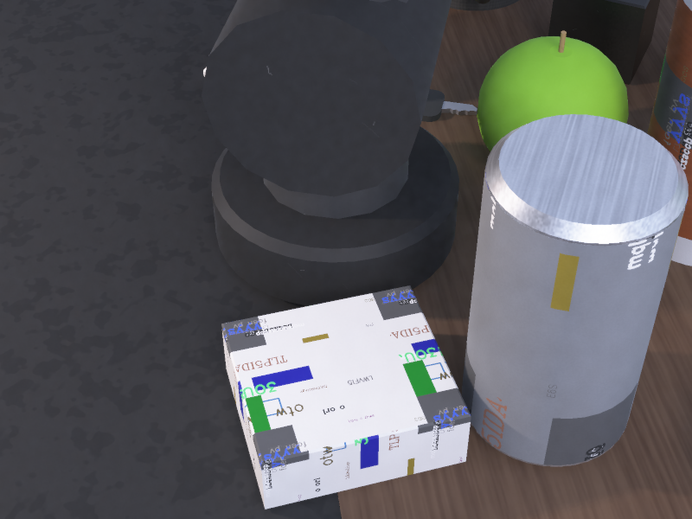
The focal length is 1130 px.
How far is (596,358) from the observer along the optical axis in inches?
15.16

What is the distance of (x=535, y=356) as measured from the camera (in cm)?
38.8

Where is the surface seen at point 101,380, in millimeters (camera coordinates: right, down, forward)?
(-100, 50, 464)

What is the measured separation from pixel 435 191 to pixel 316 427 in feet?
0.445

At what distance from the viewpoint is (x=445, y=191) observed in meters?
0.496

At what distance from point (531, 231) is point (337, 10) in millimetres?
111

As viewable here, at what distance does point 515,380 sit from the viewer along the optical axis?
0.401m

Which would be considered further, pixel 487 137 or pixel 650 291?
pixel 487 137

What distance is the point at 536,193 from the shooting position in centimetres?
35.9

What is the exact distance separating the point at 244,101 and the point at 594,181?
5.58 inches

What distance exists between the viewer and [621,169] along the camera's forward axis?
0.368m

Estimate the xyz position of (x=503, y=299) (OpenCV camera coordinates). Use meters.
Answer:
(0.053, 0.014, 0.382)

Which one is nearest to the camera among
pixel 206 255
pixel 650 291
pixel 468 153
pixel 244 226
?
pixel 650 291

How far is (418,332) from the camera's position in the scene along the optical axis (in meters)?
0.443

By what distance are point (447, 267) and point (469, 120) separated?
114 mm

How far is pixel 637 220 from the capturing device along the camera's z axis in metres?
0.350

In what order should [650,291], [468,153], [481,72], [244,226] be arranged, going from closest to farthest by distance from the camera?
[650,291] → [244,226] → [468,153] → [481,72]

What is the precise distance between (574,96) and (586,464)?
0.171 meters

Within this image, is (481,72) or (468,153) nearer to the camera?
(468,153)

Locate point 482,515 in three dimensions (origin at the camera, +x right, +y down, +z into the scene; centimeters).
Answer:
(5.0, 9.4, 41.5)

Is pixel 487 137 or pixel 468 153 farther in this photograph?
pixel 468 153

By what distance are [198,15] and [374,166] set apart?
273 mm

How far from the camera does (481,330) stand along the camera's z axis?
40.5 centimetres
